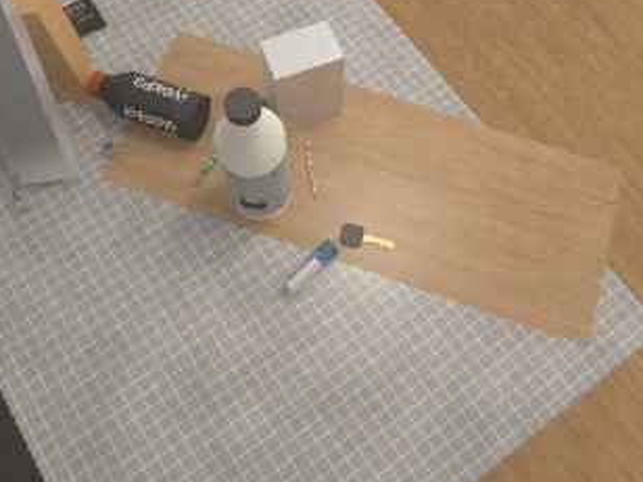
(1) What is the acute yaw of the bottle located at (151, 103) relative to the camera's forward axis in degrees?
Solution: Approx. 71 deg
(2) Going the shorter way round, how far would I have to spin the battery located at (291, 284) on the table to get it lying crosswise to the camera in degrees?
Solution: Approx. 44 deg
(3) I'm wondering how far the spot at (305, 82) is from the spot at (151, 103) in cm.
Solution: Approx. 17cm
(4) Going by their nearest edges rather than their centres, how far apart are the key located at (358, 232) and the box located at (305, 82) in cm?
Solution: Approx. 12cm
